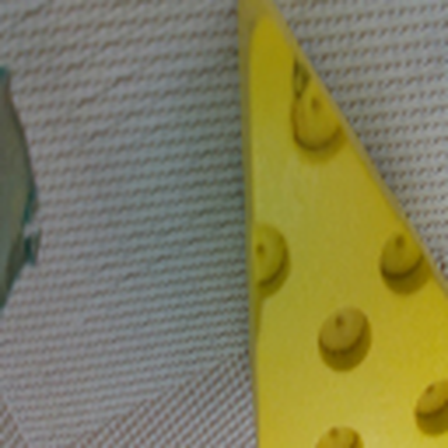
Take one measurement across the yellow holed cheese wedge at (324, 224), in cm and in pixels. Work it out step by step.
Actual size ≈ 2.6 cm
Edge pixels: (249, 227), (406, 221)
Apparent size = √((406 − 249)² + (227 − 221)²) = 157 px
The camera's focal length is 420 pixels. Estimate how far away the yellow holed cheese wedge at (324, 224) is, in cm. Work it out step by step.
Distance from the camera = focal length × actual size ÷ apparent size = 420 × 2.6 ÷ 157 = 7.0 cm
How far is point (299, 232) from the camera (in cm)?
7.0
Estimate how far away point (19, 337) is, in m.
0.097
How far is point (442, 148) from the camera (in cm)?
9.3
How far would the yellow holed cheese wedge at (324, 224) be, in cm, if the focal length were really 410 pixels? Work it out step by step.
Distance from the camera = focal length × actual size ÷ apparent size = 410 × 2.6 ÷ 157 = 6.8 cm
